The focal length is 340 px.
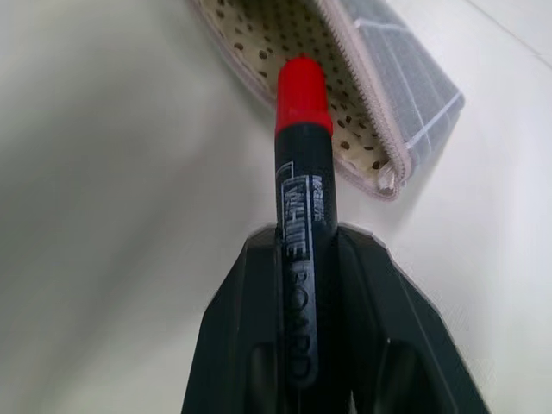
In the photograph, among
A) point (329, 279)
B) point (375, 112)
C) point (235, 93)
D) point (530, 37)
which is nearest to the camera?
point (329, 279)

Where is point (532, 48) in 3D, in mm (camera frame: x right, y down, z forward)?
(192, -116, 249)

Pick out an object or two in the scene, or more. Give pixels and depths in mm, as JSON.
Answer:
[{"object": "red marker", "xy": [304, 216], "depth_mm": 83}]

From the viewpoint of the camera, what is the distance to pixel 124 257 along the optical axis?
122mm

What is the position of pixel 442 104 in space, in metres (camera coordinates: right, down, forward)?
(0.085, -0.050, 0.169)

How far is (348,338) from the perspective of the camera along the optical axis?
71mm

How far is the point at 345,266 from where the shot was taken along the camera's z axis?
75 millimetres

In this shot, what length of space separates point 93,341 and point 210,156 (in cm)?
8.2

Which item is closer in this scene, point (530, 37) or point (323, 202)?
point (323, 202)

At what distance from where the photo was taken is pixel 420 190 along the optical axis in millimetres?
171

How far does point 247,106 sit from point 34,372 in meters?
0.129

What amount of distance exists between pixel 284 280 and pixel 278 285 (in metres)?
0.013

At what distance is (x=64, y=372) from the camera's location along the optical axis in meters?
0.107

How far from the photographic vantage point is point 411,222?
0.163 m

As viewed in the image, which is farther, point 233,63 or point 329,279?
point 233,63

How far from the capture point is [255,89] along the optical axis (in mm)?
153

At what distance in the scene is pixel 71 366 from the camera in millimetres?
107

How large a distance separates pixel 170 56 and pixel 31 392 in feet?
0.467
